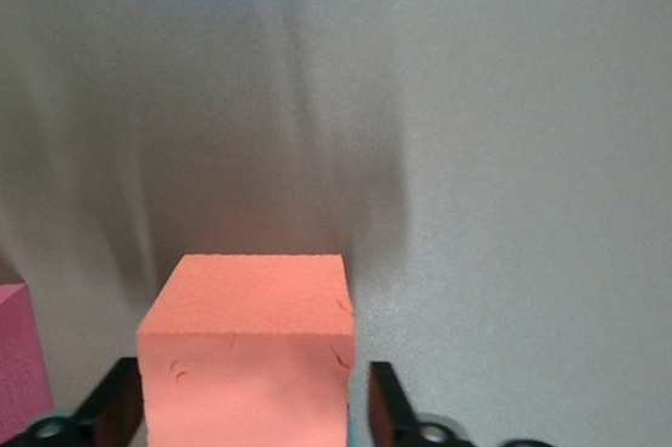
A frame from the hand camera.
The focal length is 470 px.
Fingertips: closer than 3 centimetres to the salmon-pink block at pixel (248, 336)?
Nope.
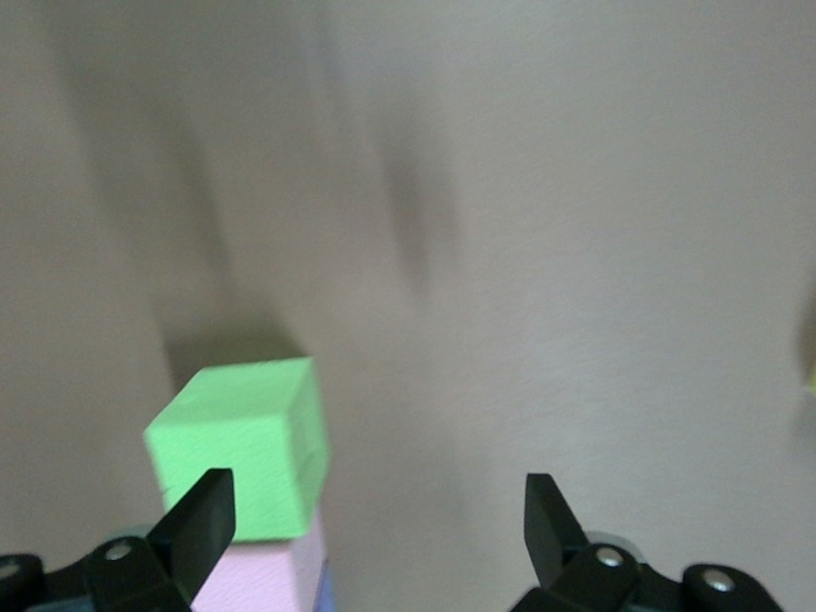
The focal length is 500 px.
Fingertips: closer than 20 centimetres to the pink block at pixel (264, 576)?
Yep.
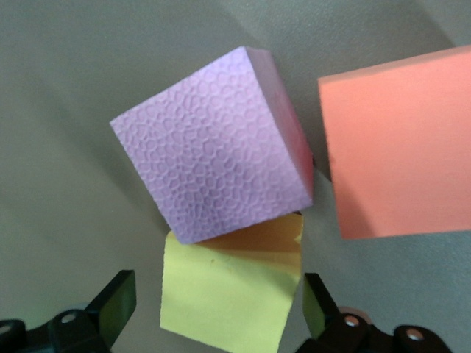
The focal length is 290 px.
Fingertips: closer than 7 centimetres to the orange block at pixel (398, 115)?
Nope.
